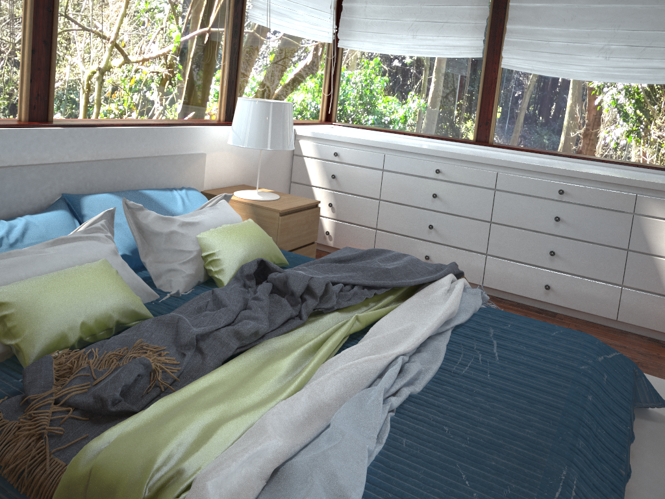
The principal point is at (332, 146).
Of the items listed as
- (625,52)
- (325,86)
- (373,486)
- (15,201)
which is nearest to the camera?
(373,486)

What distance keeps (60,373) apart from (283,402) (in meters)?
0.63

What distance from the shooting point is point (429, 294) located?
8.02 feet

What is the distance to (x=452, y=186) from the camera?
3.71m

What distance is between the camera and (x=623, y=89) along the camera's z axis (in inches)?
151

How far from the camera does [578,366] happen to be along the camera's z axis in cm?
207

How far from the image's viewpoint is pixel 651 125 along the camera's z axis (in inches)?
148

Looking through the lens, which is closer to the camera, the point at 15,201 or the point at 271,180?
the point at 15,201

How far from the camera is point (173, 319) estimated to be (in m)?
1.79

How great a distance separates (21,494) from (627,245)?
3070mm

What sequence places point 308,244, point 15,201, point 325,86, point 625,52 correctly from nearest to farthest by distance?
point 15,201, point 308,244, point 625,52, point 325,86

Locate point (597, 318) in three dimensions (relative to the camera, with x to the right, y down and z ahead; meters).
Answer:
(1.56, 1.01, 3.34)

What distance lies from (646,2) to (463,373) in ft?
9.60

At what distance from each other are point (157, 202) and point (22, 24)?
103cm

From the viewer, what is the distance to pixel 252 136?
10.6 ft

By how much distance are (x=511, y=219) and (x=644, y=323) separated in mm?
903

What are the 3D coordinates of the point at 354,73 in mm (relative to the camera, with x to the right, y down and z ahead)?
(186, -621, 4832)

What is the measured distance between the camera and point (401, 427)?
1.57 meters

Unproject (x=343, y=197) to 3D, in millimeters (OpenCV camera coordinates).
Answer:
(82, 371, 4107)

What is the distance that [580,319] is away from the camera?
11.1 feet

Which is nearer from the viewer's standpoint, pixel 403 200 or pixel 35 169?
pixel 35 169

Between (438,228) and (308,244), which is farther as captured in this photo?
(438,228)

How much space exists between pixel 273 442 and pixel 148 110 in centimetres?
230
